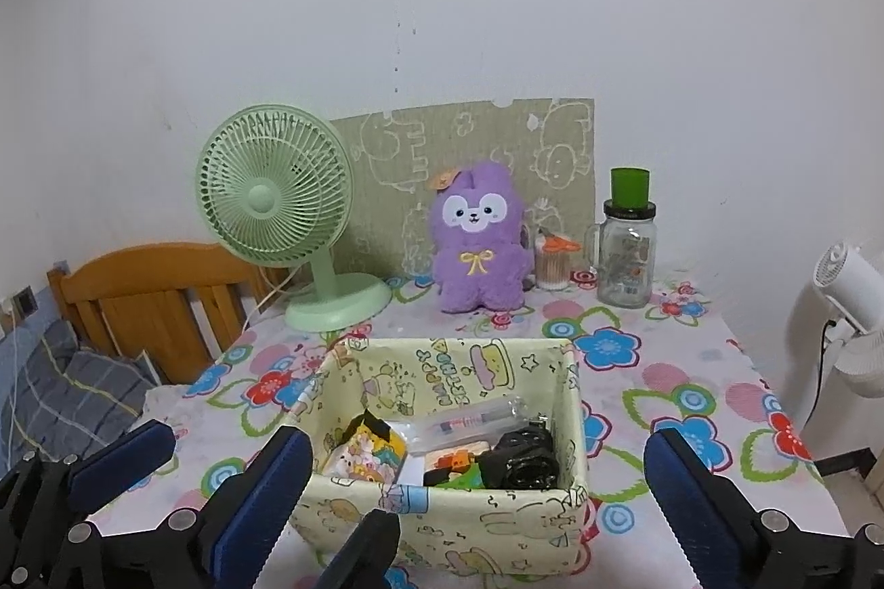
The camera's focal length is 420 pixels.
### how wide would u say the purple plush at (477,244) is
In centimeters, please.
12.4 cm

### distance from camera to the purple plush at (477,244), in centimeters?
55.5 cm

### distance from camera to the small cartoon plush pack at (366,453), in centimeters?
29.9 cm

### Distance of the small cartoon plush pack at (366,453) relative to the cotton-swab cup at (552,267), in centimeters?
40.0 cm

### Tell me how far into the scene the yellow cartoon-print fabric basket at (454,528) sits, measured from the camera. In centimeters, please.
21.3 cm

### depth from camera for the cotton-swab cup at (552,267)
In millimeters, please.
602 mm

